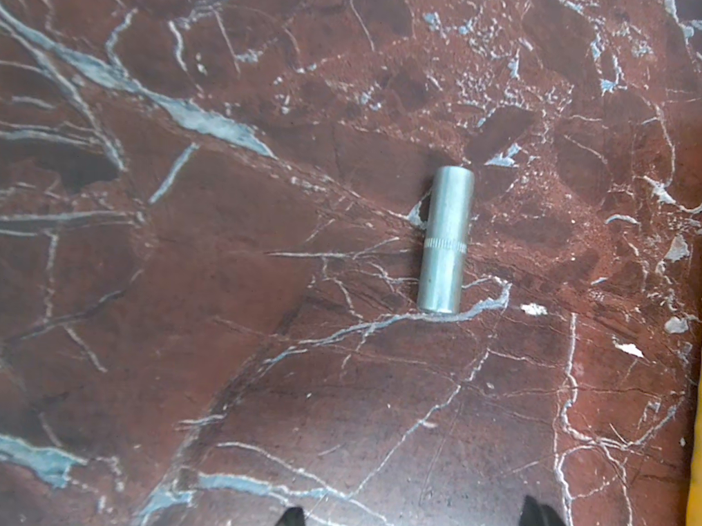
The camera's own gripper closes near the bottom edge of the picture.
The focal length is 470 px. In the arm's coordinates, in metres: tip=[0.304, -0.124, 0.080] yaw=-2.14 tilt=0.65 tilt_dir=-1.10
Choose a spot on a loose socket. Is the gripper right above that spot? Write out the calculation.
Loose socket: at (444, 240)
Spot straight below the gripper: (346, 438)
Error right in the image: about 0.031 m
Error up in the image: about 0.064 m
Image right, in the arm's axes = (cos(yaw), sin(yaw)) = (cos(-2.14), sin(-2.14)) = (-0.539, -0.842)
Image up, in the arm's axes = (-sin(yaw), cos(yaw)) = (0.842, -0.539)
Move = error right * image right + error up * image up = 0.031 * (-0.539, -0.842) + 0.064 * (0.842, -0.539) = (0.037, -0.061) m
Goal = tip + move = (0.304, -0.124) + (0.037, -0.061) = (0.341, -0.185) m
Distance to move = sqrt(0.037^2 + (-0.061)^2) = 0.071 m
Lined up (within 0.02 m)? 0.071 >= 0.02, so no
